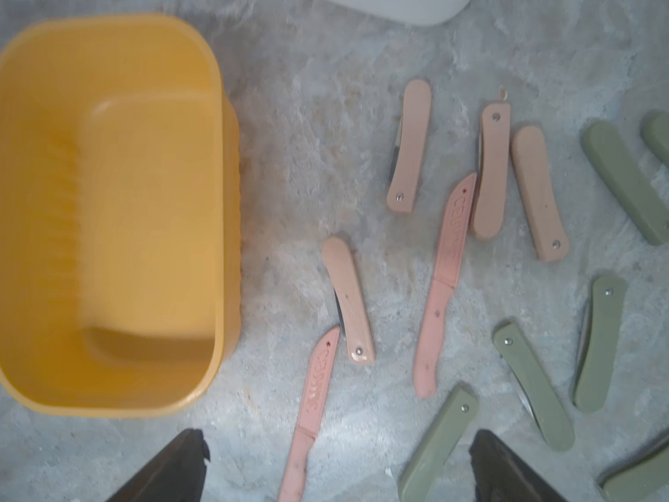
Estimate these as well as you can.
**Question:** How far left or right of the fingertips is the yellow storage box seen at (105, 404)?
**Answer:** 163 millimetres left

**Question:** How much does the wrist need to advance for the fingertips to be even with the yellow storage box seen at (105, 404)?
**Answer:** 84 millimetres

